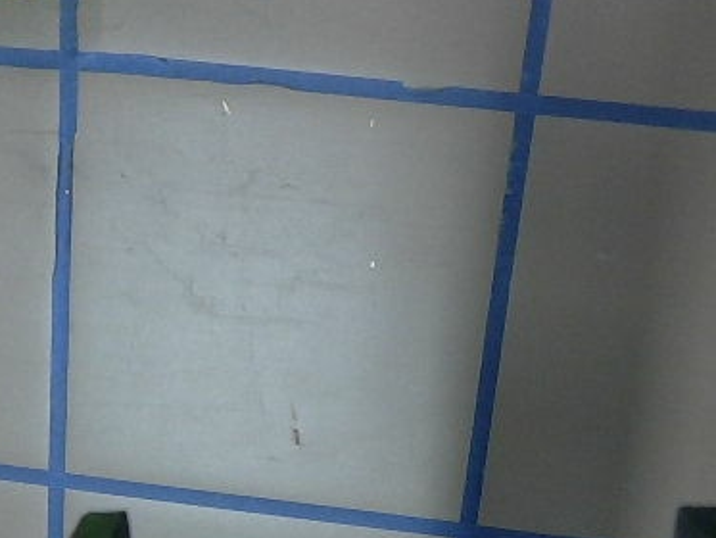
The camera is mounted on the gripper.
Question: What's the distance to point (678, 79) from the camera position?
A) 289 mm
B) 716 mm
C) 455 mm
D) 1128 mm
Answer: C

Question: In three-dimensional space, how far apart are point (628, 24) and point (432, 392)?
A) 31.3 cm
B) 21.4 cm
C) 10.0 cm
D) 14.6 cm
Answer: B

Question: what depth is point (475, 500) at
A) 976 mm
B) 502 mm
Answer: B

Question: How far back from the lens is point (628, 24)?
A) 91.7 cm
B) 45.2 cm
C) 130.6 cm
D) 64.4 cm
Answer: B

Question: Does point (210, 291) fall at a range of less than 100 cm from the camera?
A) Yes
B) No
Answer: A

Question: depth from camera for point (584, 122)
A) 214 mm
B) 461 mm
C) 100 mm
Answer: B

